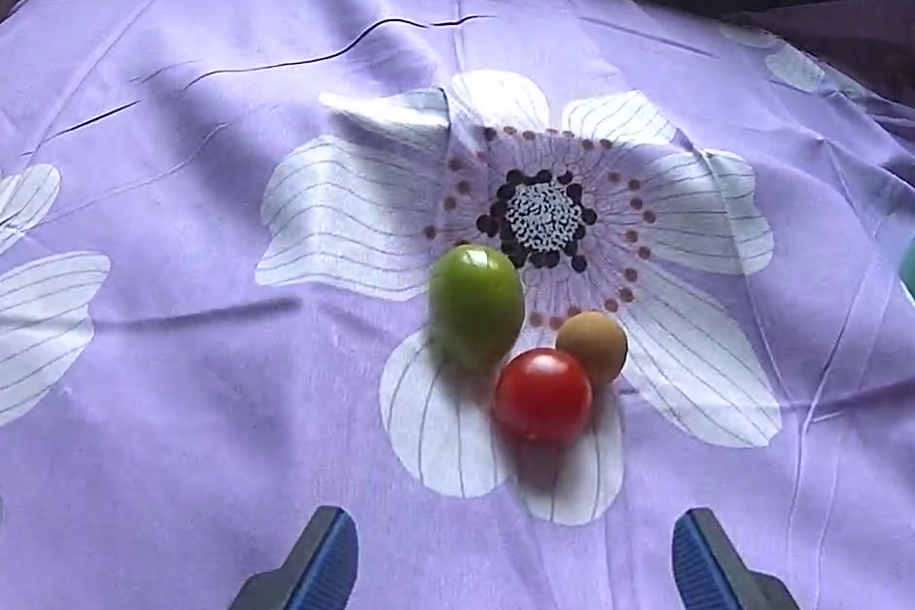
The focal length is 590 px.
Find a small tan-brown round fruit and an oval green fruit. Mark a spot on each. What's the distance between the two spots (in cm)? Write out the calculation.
Small tan-brown round fruit: at (591, 348), depth: about 20.4 cm
Oval green fruit: at (474, 304), depth: about 19.4 cm
Difference in the image plane: about 4.2 cm
Depth difference = 20.4 - 19.4 = 1.0 cm
Straight-line distance = sqrt(difference in the image plane^2 + depth difference^2) = sqrt(4.2^2 + 1.0^2) = 4.3 cm
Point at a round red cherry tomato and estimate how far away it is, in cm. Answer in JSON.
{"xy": [542, 394], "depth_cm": 18.3}
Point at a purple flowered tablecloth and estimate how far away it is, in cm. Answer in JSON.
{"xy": [134, 55], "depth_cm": 26.4}
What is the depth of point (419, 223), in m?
0.229
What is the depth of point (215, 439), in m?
0.149
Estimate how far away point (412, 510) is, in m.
0.158
